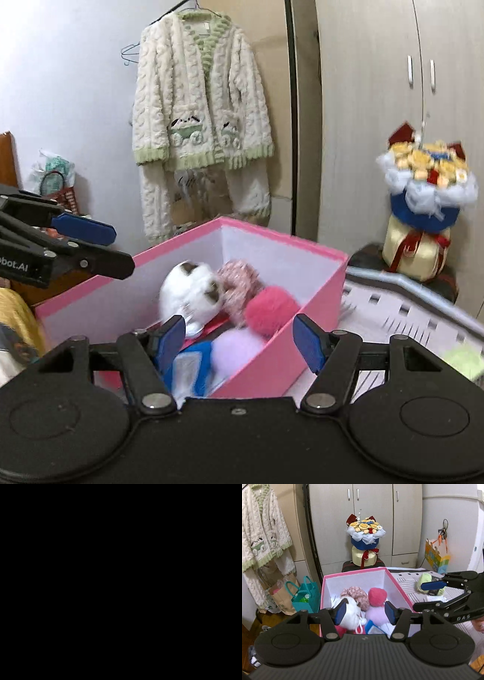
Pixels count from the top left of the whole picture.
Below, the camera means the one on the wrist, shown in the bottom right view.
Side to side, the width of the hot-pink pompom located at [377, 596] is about 5.5 centimetres.
